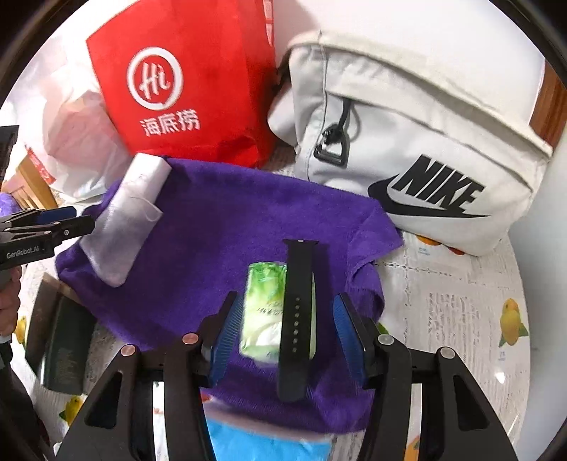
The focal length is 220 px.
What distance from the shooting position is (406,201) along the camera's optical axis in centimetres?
18.2

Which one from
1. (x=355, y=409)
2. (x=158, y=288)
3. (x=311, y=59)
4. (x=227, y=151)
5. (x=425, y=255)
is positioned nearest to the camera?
(x=355, y=409)

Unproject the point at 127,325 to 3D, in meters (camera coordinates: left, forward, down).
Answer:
(0.156, 0.157, 0.082)

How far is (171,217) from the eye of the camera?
0.787 ft

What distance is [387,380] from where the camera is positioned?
2.13 inches

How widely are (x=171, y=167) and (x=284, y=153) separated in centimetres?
16.2

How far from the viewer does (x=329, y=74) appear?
146 mm

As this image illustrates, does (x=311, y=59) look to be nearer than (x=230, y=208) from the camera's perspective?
Yes

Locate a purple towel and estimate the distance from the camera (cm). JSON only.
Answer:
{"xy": [227, 227], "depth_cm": 22.9}

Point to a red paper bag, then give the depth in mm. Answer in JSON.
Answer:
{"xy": [184, 82], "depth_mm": 168}

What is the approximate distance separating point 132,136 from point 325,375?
370 millimetres

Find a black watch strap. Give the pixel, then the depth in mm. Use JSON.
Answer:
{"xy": [296, 319], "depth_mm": 149}

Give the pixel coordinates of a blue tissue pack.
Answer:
[269, 443]

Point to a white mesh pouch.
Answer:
(117, 227)

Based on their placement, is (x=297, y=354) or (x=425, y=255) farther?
(x=425, y=255)

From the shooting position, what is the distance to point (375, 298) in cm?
15.2

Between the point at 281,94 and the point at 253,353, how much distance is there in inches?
10.12

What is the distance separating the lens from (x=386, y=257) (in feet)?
0.682

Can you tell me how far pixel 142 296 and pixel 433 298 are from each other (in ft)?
0.968

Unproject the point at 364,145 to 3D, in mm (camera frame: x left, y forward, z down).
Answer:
(-66, 168, -83)

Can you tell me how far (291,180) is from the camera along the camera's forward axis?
223 millimetres

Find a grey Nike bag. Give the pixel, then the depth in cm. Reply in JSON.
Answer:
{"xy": [408, 149], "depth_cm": 15.1}

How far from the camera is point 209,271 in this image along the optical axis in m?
0.199
